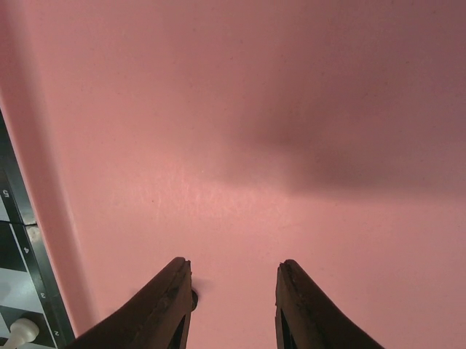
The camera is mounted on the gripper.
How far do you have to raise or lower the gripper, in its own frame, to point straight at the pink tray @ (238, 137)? Shift 3.6 cm up.
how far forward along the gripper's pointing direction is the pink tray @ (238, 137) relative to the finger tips 3.5 cm in the pointing direction.
